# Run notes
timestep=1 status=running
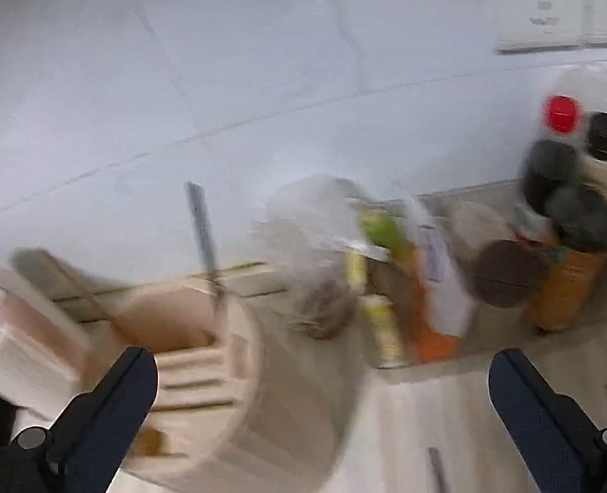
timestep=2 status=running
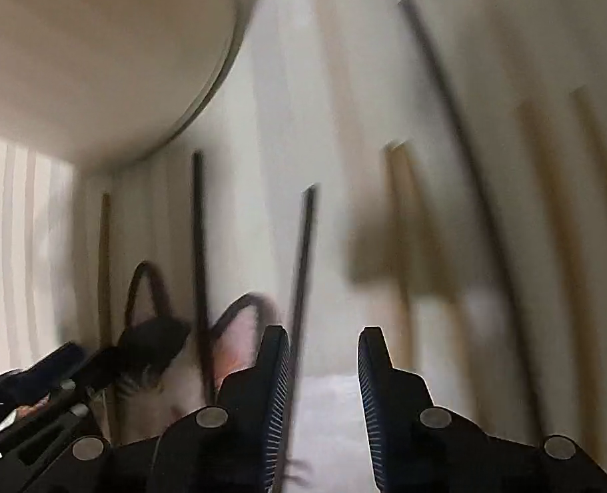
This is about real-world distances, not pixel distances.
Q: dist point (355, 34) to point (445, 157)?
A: About 75 millimeters.
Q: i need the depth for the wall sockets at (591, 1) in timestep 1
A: About 240 millimeters.
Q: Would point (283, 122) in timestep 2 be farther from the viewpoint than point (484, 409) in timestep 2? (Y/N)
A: Y.
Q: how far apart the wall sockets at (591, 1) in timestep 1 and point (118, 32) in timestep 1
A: About 401 millimeters.
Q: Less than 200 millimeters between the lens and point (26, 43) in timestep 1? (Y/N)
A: N.
